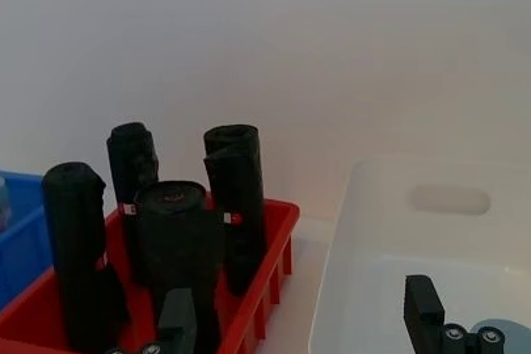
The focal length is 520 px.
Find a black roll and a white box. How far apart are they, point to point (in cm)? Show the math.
Black roll: at (93, 303), depth: about 39.6 cm
White box: at (506, 244), depth: about 50.4 cm
Gap across the image: about 36.5 cm
Depth gap = 50.4 - 39.6 = 10.8 cm
Distance = sqrt(gap across the image^2 + depth gap^2) = sqrt(36.5^2 + 10.8^2) = 38.1 cm
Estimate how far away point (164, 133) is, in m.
0.643
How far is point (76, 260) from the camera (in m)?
0.378
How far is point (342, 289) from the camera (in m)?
0.444
